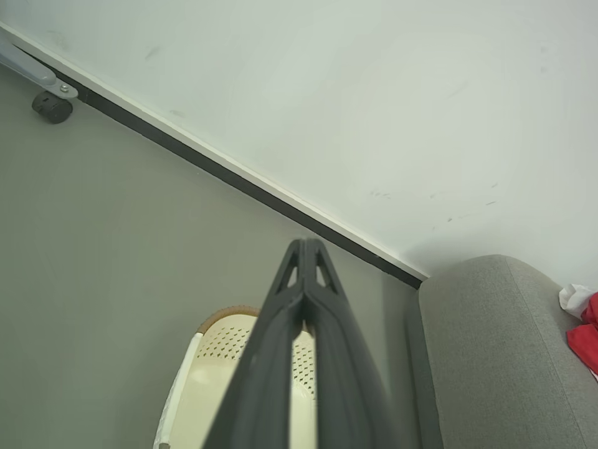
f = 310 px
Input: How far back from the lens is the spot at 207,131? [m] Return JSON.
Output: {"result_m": 0.676}
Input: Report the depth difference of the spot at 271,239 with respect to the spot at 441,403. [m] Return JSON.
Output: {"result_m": 0.184}
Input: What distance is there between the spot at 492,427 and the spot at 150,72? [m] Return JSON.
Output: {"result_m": 0.900}
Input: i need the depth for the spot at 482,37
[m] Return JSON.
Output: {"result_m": 0.507}
